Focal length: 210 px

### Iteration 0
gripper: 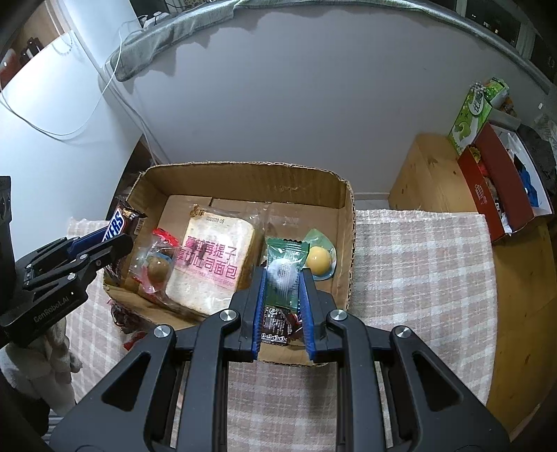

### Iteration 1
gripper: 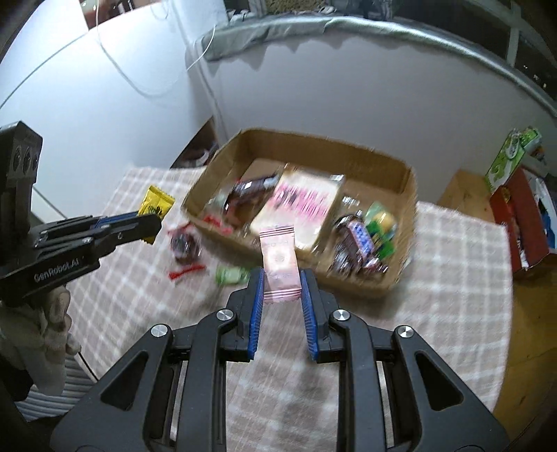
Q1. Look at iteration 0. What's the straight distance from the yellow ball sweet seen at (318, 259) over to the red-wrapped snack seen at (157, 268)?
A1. 17 cm.

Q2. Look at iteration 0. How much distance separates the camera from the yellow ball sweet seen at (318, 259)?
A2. 20 cm.

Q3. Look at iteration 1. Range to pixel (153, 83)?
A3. 45 cm.

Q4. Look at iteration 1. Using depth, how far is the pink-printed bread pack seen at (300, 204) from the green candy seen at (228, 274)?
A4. 12 cm.

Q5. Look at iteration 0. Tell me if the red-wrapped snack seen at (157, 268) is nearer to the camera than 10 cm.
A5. No.

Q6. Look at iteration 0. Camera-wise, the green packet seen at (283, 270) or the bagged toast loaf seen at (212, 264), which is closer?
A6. The green packet.

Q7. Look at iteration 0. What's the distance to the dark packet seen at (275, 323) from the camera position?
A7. 19 cm.

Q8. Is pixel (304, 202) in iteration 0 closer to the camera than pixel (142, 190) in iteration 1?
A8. Yes.

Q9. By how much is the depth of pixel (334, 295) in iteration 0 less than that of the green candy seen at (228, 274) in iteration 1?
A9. 7 cm.

